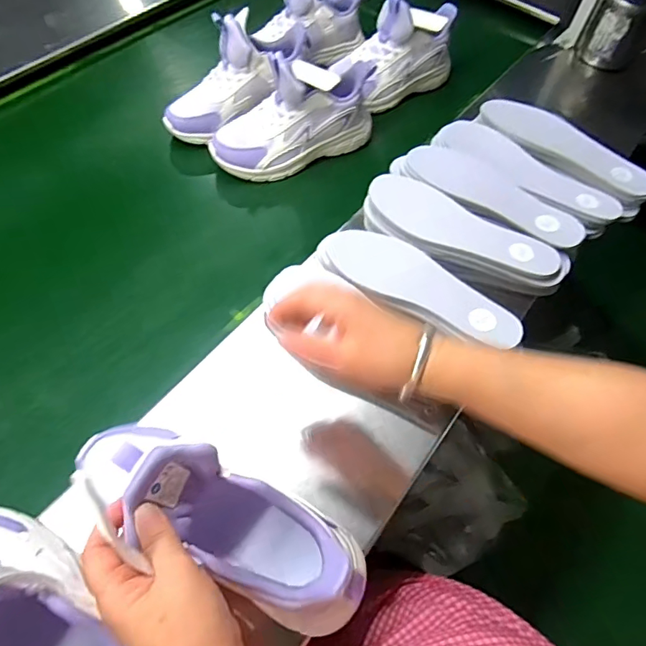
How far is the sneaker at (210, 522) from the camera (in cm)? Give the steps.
Opposite edges: (76, 467), (366, 584)
Physical size parallel to the image plane ≈ 22.4 cm
Apparent size = √((366 − 76)² + (584 − 467)²) = 313 px
Focal length ≈ 470 px
Distance = focal length × physical size ÷ apparent size = 470 × 22.4 ÷ 313 = 33.6 cm
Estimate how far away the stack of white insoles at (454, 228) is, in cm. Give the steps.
Opposite edges: (367, 190), (559, 285)
Physical size parallel to the image plane ≈ 23.9 cm
Apparent size = √((559 − 367)² + (285 − 190)²) = 214 px
Distance = focal length × physical size ÷ apparent size = 470 × 23.9 ÷ 214 = 52.5 cm
